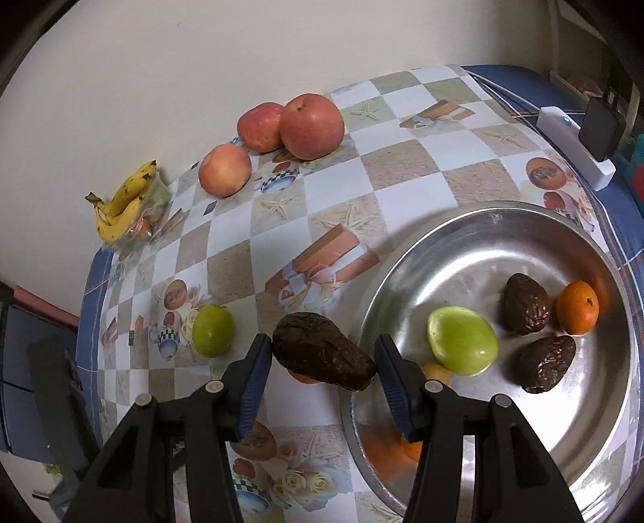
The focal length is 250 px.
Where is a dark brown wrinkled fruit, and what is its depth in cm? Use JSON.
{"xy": [309, 345], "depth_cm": 11.1}
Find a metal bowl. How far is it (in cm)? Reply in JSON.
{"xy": [461, 258], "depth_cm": 16.3}
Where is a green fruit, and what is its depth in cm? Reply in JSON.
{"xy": [463, 342], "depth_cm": 12.2}
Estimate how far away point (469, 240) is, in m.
0.157
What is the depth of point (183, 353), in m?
0.245
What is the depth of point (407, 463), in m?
0.124
